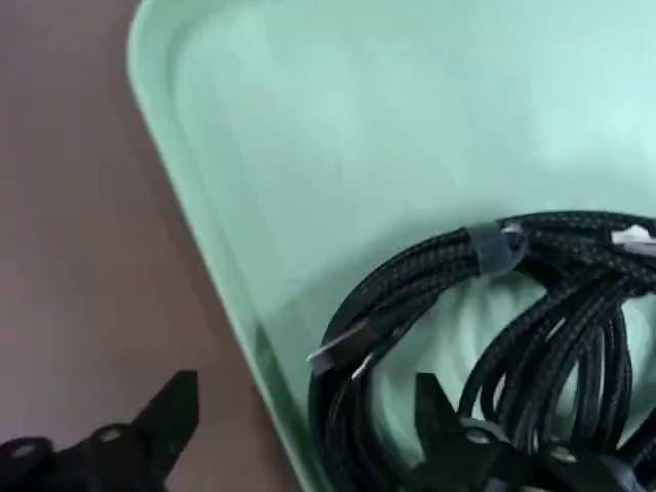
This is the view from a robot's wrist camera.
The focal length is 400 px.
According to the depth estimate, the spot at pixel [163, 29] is 14.7 cm from the camera.
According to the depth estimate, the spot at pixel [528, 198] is 17.8 cm from the camera.
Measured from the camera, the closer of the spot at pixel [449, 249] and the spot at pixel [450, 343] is the spot at pixel [449, 249].
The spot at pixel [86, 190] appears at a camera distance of 16.1 cm.
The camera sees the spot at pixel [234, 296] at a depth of 17.0 cm.
